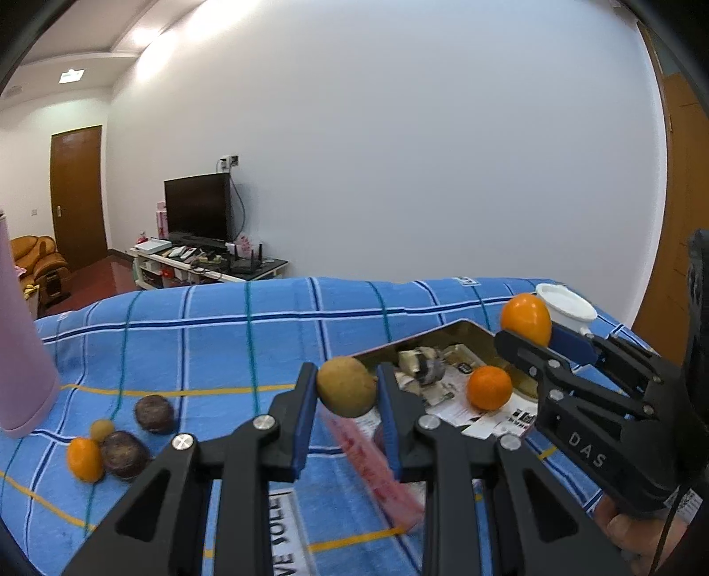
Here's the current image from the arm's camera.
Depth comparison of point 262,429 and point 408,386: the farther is point 408,386.
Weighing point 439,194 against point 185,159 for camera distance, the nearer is point 439,194.
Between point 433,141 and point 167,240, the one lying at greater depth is point 167,240.
